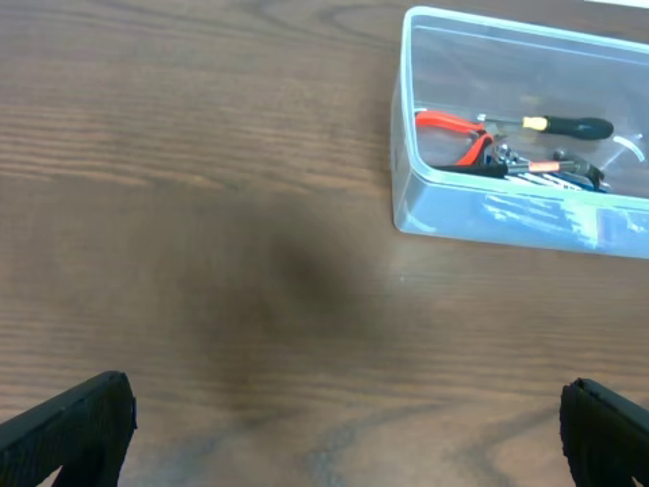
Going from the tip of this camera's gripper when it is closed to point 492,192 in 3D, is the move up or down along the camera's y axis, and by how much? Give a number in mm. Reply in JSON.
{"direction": "up", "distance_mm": 69}

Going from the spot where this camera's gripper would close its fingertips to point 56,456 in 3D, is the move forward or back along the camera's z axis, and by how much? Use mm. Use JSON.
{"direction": "back", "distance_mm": 20}

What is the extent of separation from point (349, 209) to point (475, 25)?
0.20 metres

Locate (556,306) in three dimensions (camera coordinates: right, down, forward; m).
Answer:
(0.197, 0.053, 0.361)

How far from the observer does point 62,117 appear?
0.40 m

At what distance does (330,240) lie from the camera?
1.211 ft

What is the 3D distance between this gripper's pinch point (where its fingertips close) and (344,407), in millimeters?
227

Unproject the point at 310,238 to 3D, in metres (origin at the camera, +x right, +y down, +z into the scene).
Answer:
(-0.011, -0.004, 0.368)

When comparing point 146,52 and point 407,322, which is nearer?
point 407,322

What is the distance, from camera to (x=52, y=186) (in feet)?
1.21

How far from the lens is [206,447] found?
287mm

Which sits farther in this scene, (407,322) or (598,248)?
(598,248)

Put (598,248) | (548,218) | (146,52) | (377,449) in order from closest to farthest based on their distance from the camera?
(377,449)
(548,218)
(598,248)
(146,52)

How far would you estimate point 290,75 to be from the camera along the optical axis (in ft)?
1.50

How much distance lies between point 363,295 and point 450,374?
0.292ft

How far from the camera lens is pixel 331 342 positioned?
0.33 meters

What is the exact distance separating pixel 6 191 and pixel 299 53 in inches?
11.88

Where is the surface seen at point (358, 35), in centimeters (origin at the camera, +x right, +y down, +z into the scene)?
(4.0, -23.7, 49.9)

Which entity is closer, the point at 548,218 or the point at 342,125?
the point at 548,218

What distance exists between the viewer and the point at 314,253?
1.188 ft

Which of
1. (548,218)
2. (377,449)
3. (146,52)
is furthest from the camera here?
(146,52)

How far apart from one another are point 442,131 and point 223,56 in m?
0.24

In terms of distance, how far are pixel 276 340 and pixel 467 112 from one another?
0.31 m

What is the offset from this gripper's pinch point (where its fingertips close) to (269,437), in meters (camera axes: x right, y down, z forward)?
(-0.040, 0.095, 0.198)

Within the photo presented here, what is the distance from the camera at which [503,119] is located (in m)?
0.46

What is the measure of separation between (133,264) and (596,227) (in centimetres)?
36.8

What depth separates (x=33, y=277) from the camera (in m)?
0.33
